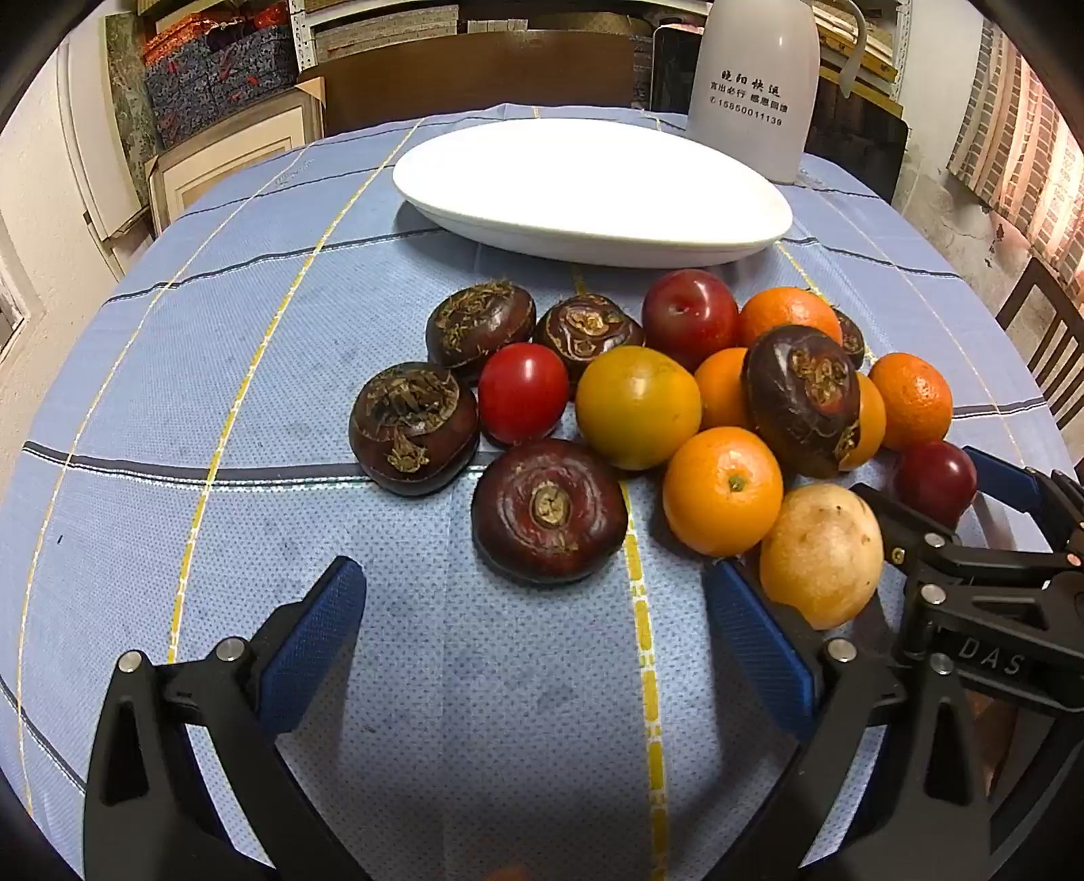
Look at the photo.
compared to the pale yellow fruit at (x=822, y=555), the white plate at (x=581, y=191) is more to the left in this shot.
In image terms, the vertical direction the red tomato at (x=525, y=380) must move to reach the white plate at (x=581, y=191) is up.
In this shot, the vertical image direction of the pale yellow fruit at (x=822, y=555) with respect to the red tomato at (x=525, y=380) is down.
If the robot picked up the pale yellow fruit at (x=822, y=555), it would carry it to the red tomato at (x=525, y=380) by moving it to the left in the frame.
Toward the chestnut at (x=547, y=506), the white plate at (x=581, y=191) must move in the image in this vertical direction: down.
